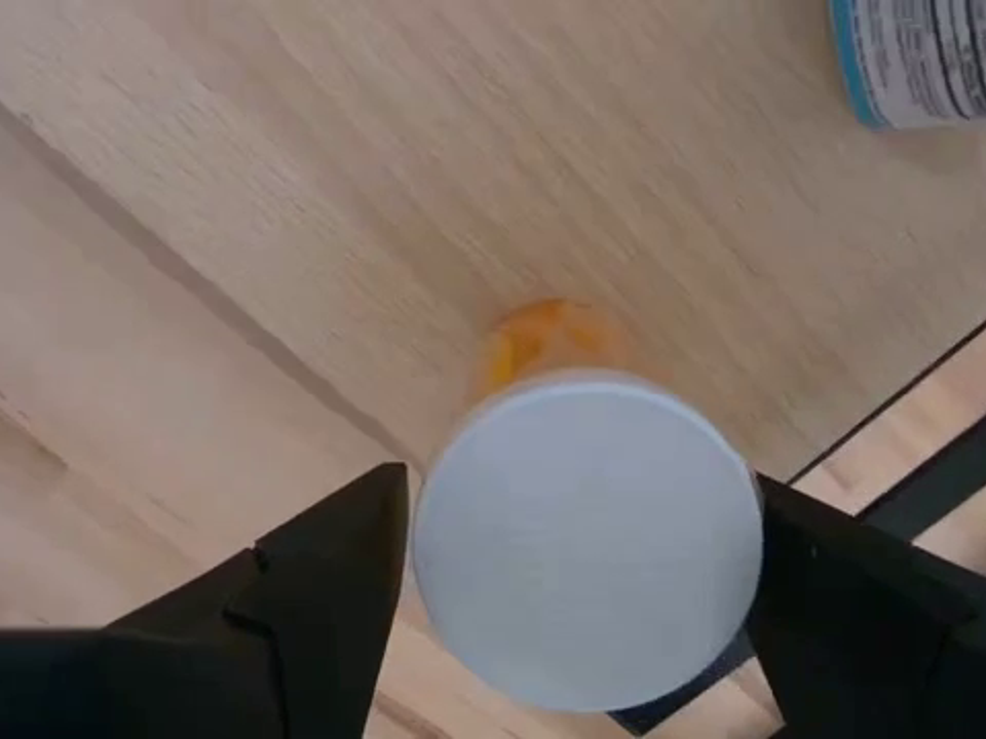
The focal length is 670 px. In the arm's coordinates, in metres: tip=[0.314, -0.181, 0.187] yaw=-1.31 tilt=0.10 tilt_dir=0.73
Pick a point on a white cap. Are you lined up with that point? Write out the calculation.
White cap: at (590, 536)
Spot straight below the gripper: (567, 486)
Gap right in the picture ≈ 0.001 m
Gap up in the picture ≈ 0.007 m (measured parallel to the ground, though from here the point appears below the landing spot)
Picture right, in the arm's axes = (cos(yaw), sin(yaw)) = (cos(-1.31), sin(-1.31)) = (0.258, -0.966)
Picture up, in the arm's axes = (-sin(yaw), cos(yaw)) = (0.966, 0.258)
Move = gap right × picture right + gap up × picture up = 0.001 × (0.258, -0.966) + 0.007 × (0.966, 0.258) = (0.007, 0.001) m
Target = tip + move = (0.314, -0.181) + (0.007, 0.001) = (0.321, -0.180) m
Distance to move = √(0.007² + 0.001²) = 0.007 m
Lined up (within 0.02 m)? 0.007 < 0.02, so yes
